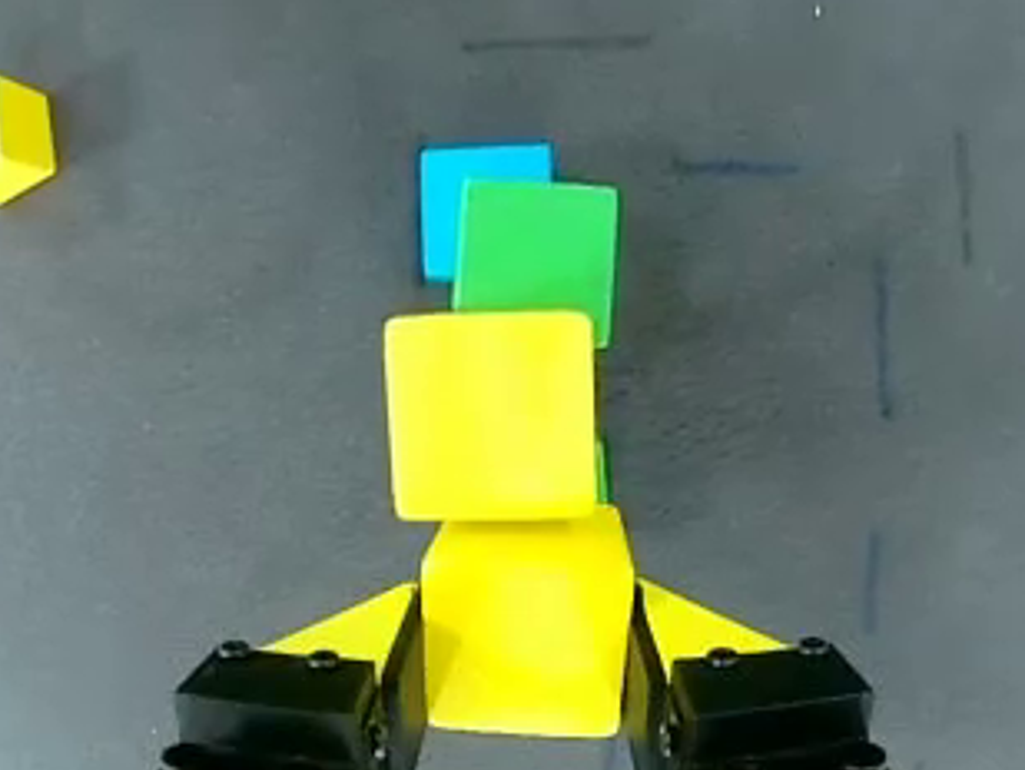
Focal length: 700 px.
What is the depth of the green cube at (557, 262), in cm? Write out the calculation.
True span: about 2.9 cm
Opposite edges: (457, 252), (616, 268)
Span in pixels = sqrt((616 - 457)^2 + (268 - 252)^2) = 160 px
Distance from the camera = focal length * true span / span in pixels = 700 * 2.9 / 160 = 12.7 cm
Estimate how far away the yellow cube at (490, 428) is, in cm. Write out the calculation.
True span: about 3.0 cm
Opposite edges: (490, 313), (490, 519)
Span in pixels = 519 - 313 = 206 px
Distance from the camera = focal length * true span / span in pixels = 700 * 3.0 / 206 = 10.2 cm
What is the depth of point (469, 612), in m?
0.095
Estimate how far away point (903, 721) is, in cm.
19.2
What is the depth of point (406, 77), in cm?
18.4
